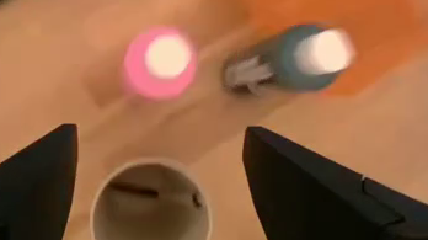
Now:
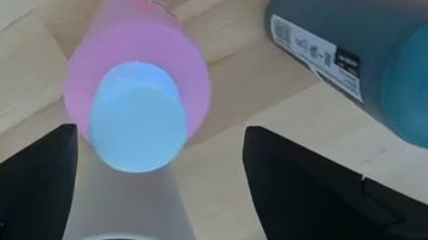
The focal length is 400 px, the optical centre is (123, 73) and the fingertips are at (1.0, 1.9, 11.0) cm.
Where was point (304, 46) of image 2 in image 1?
[243, 73]
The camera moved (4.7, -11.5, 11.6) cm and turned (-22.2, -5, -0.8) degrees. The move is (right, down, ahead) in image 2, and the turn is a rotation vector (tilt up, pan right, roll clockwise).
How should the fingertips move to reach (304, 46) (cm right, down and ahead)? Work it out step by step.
Same point in image 1: (243, 73)
Lens distortion: small
With the camera's turn undone = (243, 73) rotated by (22.2, 5, 0.8) degrees = (295, -91)
Shift in y = -91 - 46 = -137 px
Pixels from centre = -91 - 73 = -164 px
Depth = (focal length · move down - pixels from centre · move ahead) / shift = (400 · (-11.5) - (-164) · 11.6) / (-137) = (-4600 - (-1902.4)) / (-137) = -2697.6 / (-137) = 19.7 cm
Right of the camera = (x - centre x) · depth / focal length = (304 - 123) · 19.7 / 400 = 8.9 cm
Down from the camera = (y - centre y) · depth / focal length = (46 - 73) · 19.7 / 400 = -1.3 cm
From the fingertips = (right, down, depth) - fingertips = (8.9, -1.3, 19.7) - (1.0, 1.9, 11.0) = (7.9, -3.2, 8.7) cm
Between the fingers? no
